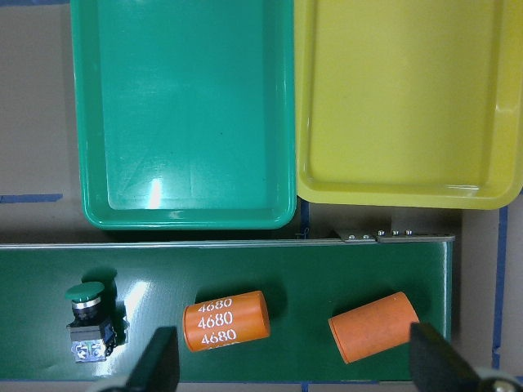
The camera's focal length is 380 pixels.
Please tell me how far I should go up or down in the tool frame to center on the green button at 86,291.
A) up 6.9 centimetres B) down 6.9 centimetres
B
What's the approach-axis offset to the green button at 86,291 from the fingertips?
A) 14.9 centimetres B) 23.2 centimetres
B
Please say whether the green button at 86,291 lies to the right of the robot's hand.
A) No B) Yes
A
